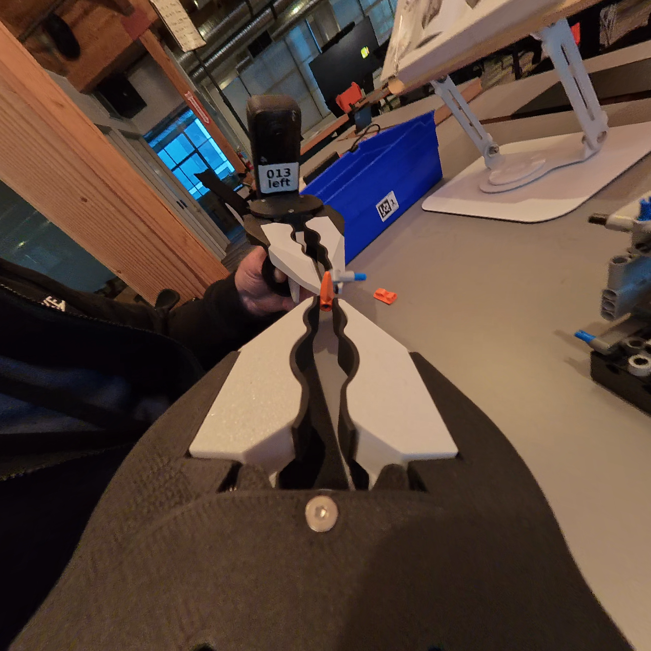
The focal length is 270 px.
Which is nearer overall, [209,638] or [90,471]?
[209,638]

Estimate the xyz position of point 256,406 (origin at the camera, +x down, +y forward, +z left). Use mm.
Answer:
(22, 75, 19)

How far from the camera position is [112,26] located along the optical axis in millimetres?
3601

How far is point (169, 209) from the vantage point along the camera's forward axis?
0.742 metres

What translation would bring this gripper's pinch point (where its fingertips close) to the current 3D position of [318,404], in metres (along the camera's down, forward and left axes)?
(0.090, 0.109, 0.007)

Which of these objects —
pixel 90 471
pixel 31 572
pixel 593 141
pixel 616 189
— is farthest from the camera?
pixel 593 141

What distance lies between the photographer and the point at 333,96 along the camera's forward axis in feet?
15.713

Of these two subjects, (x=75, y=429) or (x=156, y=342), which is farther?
(x=156, y=342)

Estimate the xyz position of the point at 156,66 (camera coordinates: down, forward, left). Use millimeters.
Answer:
(-4353, 4587, 2833)

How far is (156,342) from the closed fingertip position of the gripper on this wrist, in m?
0.264

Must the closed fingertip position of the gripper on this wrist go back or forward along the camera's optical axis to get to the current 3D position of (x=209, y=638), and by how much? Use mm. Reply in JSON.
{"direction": "back", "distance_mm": 115}

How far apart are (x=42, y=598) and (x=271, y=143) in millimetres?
362

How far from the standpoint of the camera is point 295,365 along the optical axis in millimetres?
89

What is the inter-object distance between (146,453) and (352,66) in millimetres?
6372

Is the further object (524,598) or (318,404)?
(318,404)

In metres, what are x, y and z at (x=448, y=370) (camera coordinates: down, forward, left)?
(0.036, 0.221, -0.100)

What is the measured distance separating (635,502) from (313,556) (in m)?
0.170

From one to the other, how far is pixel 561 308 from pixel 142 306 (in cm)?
49.6

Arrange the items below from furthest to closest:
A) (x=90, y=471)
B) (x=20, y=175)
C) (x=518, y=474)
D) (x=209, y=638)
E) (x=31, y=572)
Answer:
(x=20, y=175), (x=90, y=471), (x=31, y=572), (x=518, y=474), (x=209, y=638)

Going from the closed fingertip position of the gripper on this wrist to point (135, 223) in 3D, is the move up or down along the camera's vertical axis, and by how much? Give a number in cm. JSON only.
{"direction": "up", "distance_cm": 22.3}

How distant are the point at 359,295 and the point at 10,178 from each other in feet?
2.483

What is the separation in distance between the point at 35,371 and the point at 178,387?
5.35 inches

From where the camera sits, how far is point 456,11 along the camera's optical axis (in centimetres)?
26.5

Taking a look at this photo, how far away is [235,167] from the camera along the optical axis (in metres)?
4.475

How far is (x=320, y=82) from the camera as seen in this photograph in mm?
4723

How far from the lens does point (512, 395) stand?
0.183 metres

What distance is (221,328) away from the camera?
1.283ft
